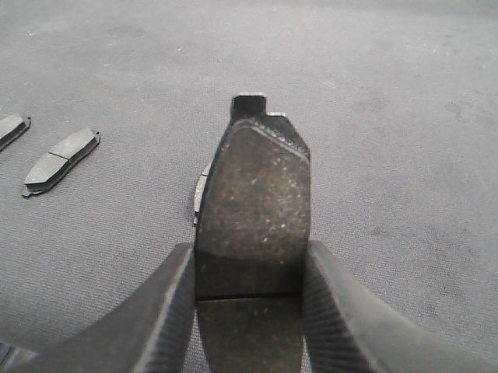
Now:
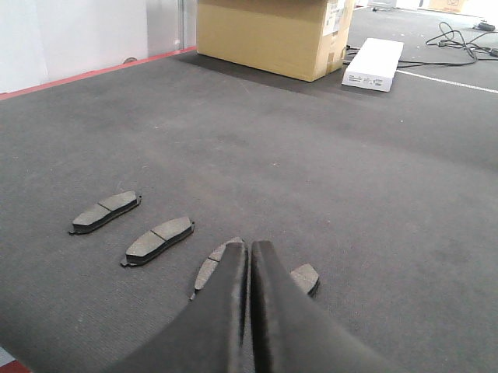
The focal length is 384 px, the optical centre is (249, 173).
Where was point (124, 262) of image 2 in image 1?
[26, 192]
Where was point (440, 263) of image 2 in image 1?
[360, 113]
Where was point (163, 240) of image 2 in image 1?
[65, 159]
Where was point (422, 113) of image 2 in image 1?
out of view
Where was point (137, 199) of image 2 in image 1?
[25, 121]
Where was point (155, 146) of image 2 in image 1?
[34, 57]
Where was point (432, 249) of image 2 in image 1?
[351, 102]
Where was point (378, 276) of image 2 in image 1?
hidden
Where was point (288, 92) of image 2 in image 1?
out of view
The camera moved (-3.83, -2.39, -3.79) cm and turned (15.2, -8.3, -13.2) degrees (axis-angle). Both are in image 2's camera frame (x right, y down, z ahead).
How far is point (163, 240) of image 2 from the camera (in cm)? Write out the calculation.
In image 1: (65, 159)
Lens distortion: small
Corrected for the turn = (65, 159) rotated by (-15.2, 8.3, 13.2) degrees = (124, 225)
Parallax in x = 124 - 163 = -39 px
Pixels from centre = 124 - 249 = -125 px
Depth = (focal length × move right - pixels from centre × move ahead) / parallax = (384 × (-3.83) - (-125) × (-3.79)) / (-39) = (-1470.72 - 473.75) / (-39) = -1944.47 / (-39) = 49.9 cm
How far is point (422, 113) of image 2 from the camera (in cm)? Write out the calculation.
In image 1: out of view, so can't triangulate
Estimated depth ≈ 103.4 cm
